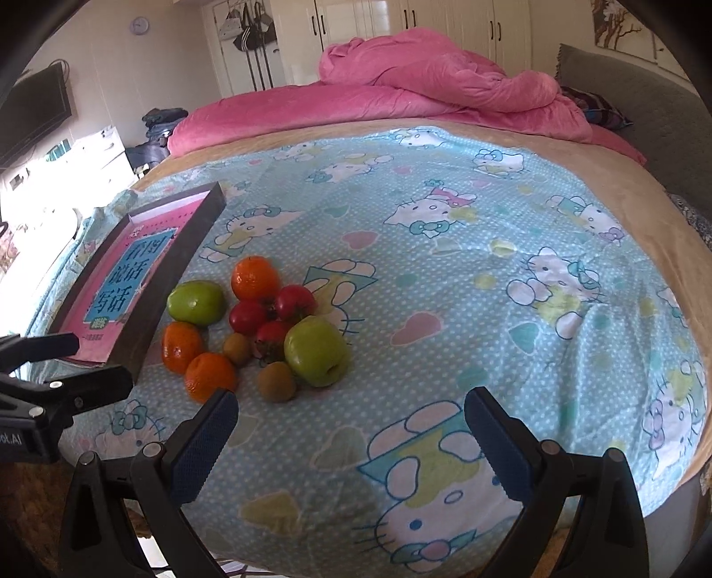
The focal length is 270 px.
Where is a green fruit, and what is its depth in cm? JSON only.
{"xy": [317, 354], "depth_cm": 15.9}
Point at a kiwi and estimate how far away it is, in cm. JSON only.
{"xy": [275, 382], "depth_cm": 16.1}
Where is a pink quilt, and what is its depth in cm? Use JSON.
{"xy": [418, 89], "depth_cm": 51.1}
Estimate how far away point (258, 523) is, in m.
0.115
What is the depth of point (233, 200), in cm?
36.0
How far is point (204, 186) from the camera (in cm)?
33.9
